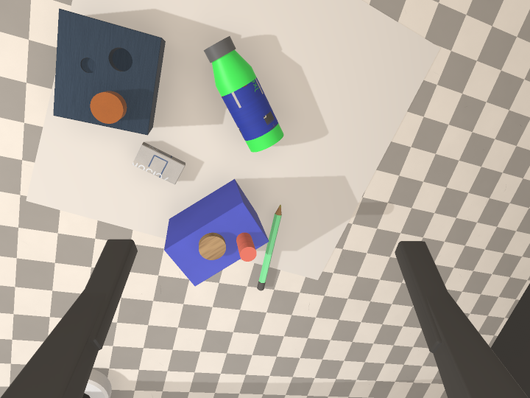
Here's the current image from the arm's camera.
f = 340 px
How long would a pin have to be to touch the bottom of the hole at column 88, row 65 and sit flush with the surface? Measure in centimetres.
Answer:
0.3
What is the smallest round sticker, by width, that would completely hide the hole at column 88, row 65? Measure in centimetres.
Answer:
1.3
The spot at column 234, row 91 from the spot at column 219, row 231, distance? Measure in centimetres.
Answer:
14.3
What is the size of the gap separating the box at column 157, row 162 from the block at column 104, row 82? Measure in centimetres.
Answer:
1.8
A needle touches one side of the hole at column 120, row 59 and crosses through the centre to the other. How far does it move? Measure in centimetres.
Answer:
2.0
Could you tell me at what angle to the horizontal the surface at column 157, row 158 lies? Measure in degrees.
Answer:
1
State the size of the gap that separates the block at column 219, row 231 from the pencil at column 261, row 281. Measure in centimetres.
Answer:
2.2
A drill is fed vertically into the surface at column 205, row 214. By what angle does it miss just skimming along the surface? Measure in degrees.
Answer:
0
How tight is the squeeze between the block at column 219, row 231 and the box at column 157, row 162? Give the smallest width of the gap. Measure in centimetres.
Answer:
3.6
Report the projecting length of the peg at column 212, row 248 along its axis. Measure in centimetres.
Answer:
0.8
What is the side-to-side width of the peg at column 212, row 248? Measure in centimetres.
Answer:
2.8
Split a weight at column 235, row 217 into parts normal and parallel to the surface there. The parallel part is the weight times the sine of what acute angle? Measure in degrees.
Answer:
0
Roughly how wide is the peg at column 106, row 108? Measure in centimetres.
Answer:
2.7
